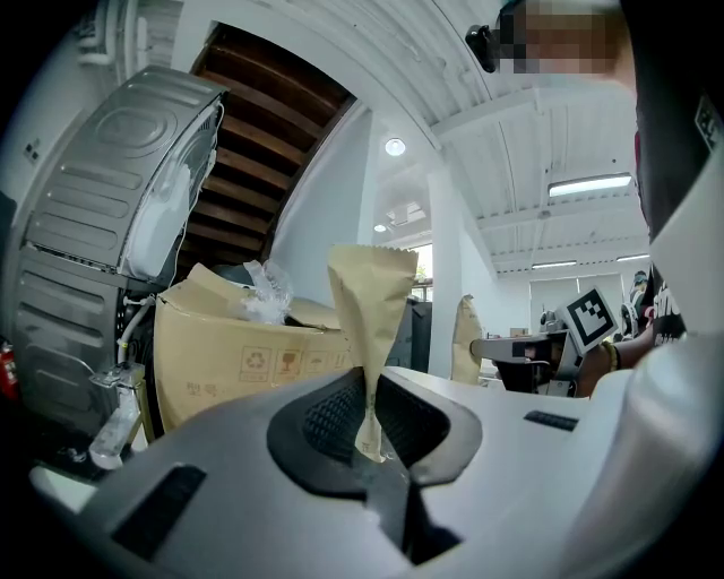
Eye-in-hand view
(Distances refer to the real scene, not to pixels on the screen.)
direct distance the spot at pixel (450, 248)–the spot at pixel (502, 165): 4.8ft.
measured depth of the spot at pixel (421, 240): 13.1ft.
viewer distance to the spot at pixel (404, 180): 10.0ft.
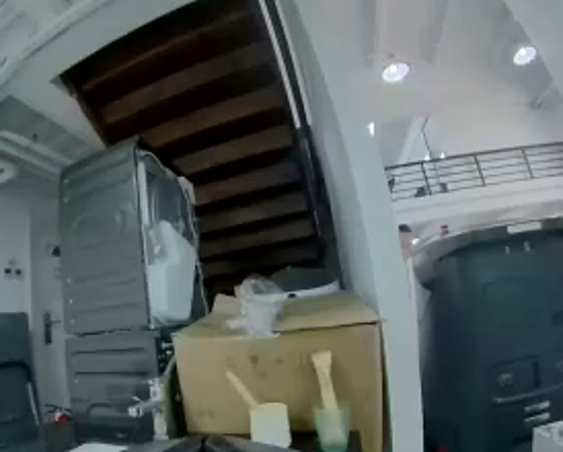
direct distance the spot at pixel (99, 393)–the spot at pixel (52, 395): 6.1ft.
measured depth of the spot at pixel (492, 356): 2.9ft.
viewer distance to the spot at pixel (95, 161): 4.1ft.
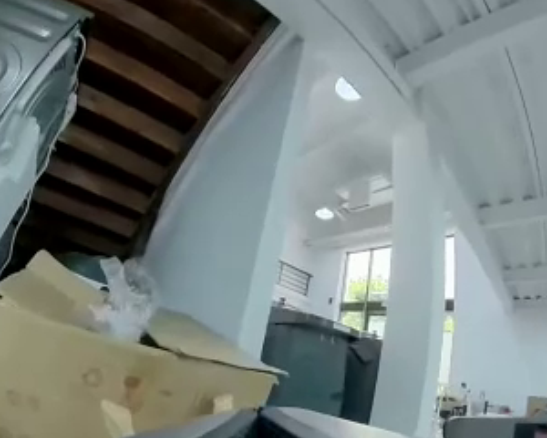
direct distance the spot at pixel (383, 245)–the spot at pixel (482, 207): 5.8ft.
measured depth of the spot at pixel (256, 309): 2.6ft.
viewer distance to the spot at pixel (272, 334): 3.3ft.
